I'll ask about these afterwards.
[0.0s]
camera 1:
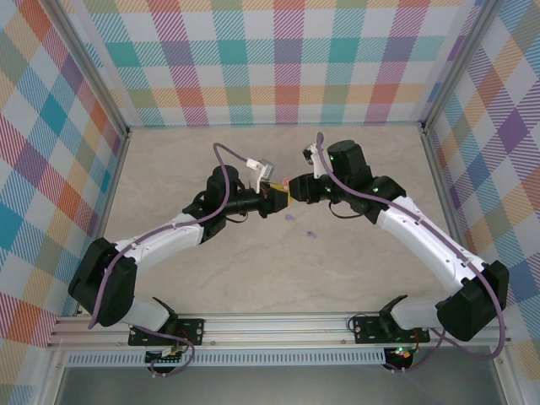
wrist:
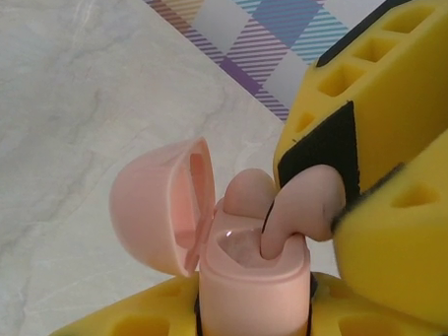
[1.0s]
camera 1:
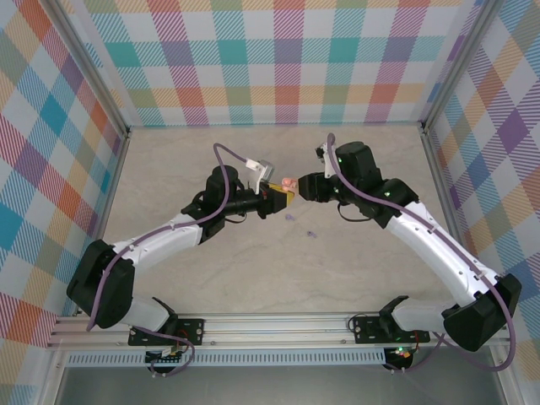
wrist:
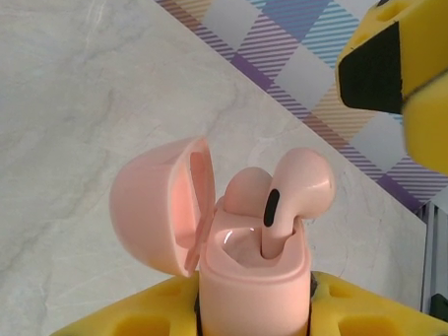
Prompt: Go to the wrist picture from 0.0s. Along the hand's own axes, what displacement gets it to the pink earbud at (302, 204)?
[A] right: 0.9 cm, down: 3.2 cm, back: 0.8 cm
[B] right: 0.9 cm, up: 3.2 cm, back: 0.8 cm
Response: B

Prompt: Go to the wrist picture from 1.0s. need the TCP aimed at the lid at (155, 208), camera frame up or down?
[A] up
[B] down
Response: A

